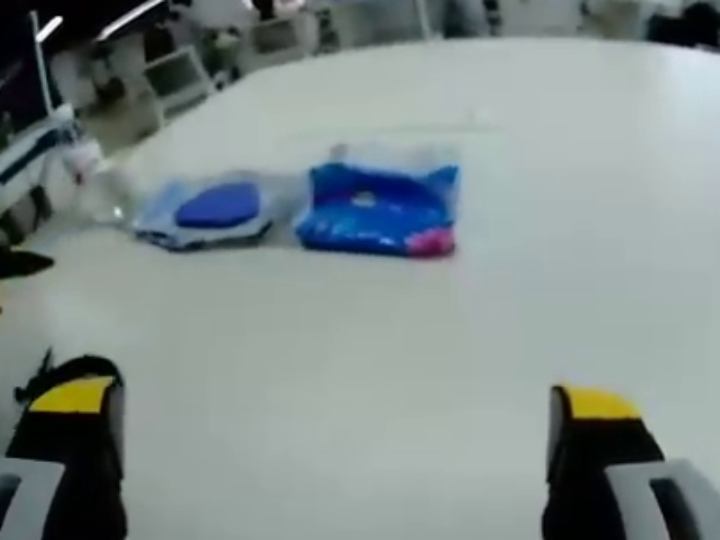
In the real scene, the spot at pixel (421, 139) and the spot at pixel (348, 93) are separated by 276 mm, point to point.
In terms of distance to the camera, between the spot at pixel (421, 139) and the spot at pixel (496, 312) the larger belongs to the spot at pixel (421, 139).
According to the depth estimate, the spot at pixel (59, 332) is 283 mm from the camera.
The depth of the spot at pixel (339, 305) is 254 mm.
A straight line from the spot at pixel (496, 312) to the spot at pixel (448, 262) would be 56 mm long.
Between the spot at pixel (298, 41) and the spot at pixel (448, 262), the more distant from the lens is the spot at pixel (298, 41).
